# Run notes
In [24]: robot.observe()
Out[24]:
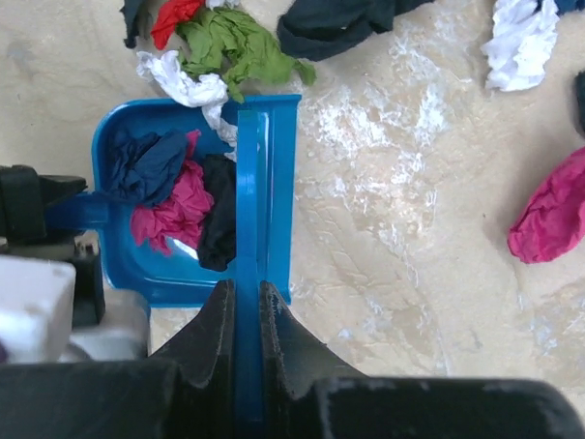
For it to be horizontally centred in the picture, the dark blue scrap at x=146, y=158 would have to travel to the right.
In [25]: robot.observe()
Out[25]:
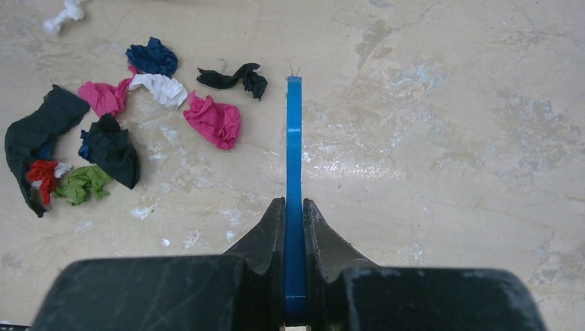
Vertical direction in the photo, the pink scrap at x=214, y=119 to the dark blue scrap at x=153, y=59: up.
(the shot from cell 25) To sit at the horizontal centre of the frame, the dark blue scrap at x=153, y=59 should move right.
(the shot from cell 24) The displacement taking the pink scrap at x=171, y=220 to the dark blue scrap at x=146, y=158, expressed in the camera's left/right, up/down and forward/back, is 0.5in left, 1.3in up and 0.4in back.
